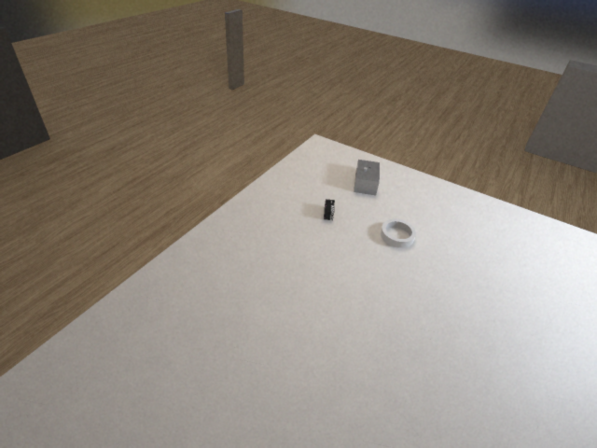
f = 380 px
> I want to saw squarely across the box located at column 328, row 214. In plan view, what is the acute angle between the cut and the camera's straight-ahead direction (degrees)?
Approximately 85 deg
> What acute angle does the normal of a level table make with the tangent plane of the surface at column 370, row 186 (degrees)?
Approximately 1 deg
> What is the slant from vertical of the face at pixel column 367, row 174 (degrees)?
Approximately 87 deg
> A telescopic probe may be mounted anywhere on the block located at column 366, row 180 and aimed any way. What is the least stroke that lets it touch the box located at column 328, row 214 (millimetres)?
Approximately 118 mm
